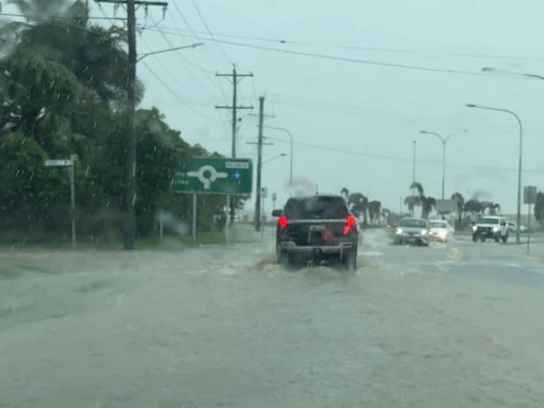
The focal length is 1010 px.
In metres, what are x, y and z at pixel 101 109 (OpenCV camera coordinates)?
(-8.21, -4.58, 48.79)

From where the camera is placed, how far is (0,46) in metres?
43.2

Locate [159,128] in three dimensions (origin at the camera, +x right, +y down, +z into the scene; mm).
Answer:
(-4951, -3351, 44711)

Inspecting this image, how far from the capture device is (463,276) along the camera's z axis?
24.3m

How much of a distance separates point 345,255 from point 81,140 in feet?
71.9

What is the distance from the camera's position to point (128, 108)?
37.2m

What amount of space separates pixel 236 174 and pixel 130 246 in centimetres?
1024

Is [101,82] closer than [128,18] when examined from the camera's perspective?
No

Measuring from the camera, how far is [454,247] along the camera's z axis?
1863 inches

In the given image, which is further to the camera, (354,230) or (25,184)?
(25,184)

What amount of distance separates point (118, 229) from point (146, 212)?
175 cm

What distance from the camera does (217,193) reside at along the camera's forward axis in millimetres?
46301

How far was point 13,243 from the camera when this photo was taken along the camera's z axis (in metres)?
41.1

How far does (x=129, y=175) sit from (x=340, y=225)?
14269 mm

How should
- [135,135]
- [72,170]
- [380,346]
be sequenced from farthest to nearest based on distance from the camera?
[135,135]
[72,170]
[380,346]

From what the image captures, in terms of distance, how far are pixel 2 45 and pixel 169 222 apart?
1412 cm

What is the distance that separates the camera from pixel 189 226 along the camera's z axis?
57.0 meters

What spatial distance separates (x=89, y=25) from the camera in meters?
53.7

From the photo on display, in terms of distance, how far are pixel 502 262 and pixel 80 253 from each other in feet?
45.4

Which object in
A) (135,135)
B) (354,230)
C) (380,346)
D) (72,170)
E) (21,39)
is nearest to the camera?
(380,346)

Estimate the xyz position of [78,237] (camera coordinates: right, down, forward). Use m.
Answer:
(-8.42, 1.47, 43.93)

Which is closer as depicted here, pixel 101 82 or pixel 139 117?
pixel 139 117

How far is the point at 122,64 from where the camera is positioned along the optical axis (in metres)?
53.6
